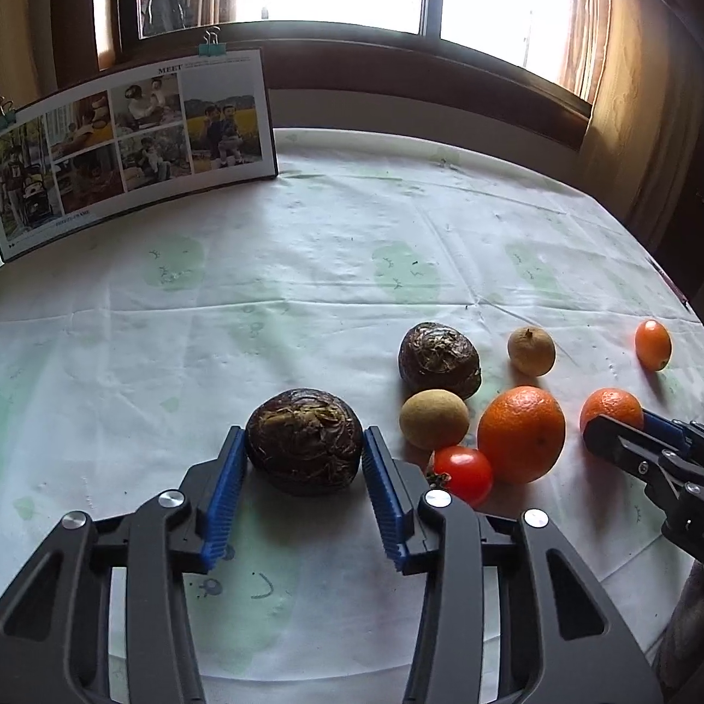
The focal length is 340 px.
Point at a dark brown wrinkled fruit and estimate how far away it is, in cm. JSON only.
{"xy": [304, 453], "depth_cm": 10.6}
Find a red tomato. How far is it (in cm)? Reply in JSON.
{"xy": [462, 475], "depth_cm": 10.1}
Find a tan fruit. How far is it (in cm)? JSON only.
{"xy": [434, 419], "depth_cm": 11.8}
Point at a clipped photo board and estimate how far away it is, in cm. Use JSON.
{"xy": [131, 147], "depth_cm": 23.2}
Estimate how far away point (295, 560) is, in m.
0.10
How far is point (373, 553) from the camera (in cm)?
10.2
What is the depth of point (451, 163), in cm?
35.7
